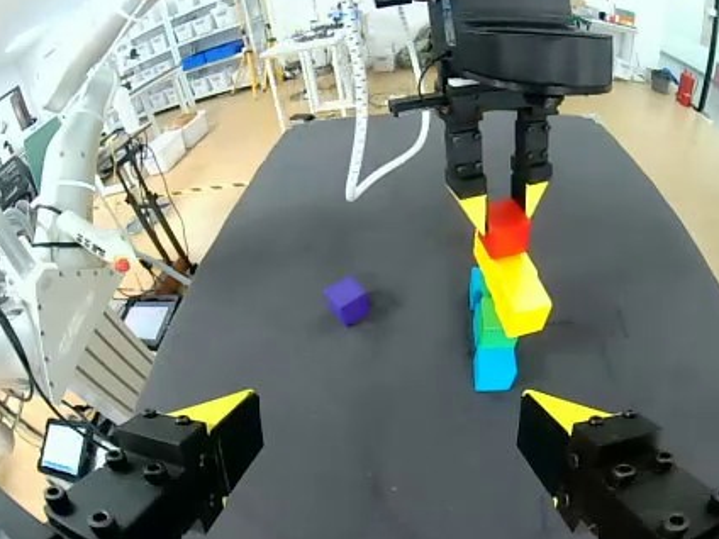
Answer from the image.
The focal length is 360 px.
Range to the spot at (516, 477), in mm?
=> 217 mm.
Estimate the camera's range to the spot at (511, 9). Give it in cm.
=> 12.9 cm.
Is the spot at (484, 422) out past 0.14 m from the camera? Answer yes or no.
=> Yes.
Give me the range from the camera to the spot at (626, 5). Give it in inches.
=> 99.7 in.
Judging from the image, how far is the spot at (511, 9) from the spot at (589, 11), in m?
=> 4.699 m.
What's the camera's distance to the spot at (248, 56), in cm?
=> 356.0 cm.
